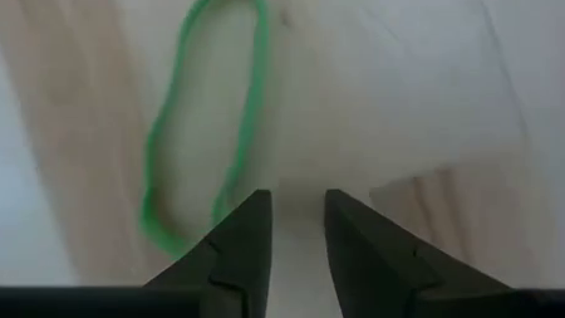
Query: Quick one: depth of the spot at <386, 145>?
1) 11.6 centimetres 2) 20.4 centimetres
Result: 1)
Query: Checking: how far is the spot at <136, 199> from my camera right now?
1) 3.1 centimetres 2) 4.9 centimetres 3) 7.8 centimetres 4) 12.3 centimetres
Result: 4)
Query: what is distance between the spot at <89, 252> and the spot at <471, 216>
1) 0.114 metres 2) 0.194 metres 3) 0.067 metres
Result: 1)
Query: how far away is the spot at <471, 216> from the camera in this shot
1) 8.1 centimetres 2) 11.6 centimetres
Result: 2)
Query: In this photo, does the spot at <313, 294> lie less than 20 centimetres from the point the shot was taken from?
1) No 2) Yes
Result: 2)
